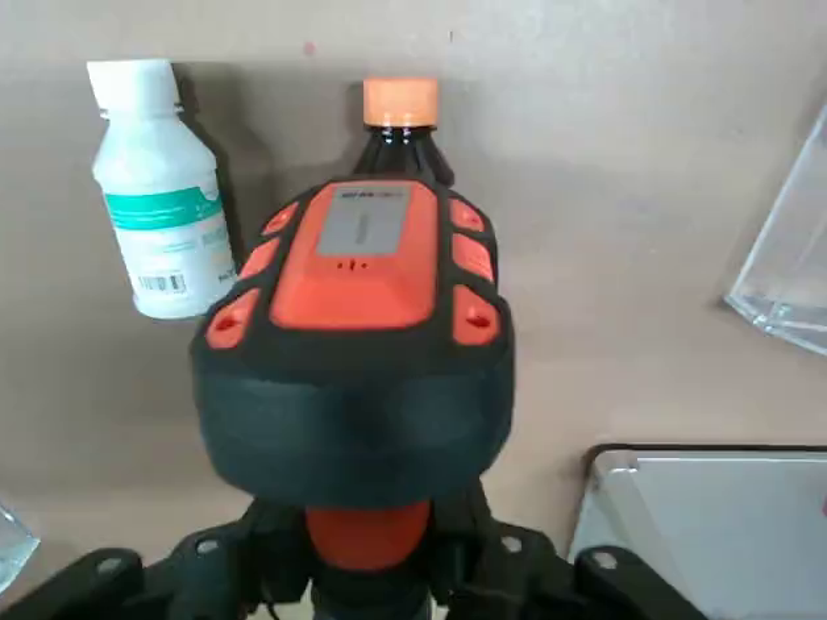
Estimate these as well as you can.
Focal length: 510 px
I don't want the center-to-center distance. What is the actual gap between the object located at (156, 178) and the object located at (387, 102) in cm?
6.3 cm
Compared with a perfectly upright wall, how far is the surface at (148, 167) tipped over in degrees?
66 deg
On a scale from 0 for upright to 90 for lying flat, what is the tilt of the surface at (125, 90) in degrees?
89 deg
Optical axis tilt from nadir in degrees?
28 deg
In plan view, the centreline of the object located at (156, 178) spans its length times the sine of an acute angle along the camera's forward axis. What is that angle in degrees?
88 deg
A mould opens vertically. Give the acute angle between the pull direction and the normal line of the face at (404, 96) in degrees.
7 deg
